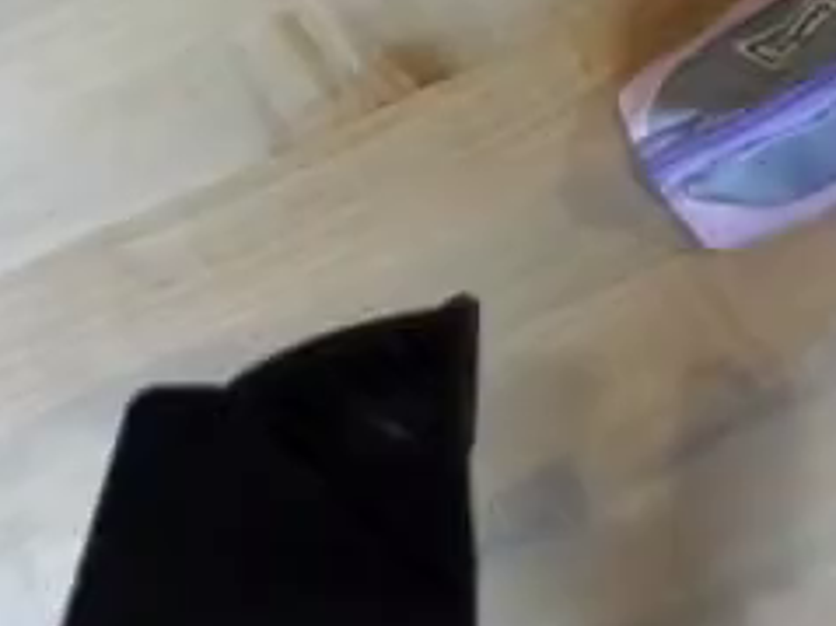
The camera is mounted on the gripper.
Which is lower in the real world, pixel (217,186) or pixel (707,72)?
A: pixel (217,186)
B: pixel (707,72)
A
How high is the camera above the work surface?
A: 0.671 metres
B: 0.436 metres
B
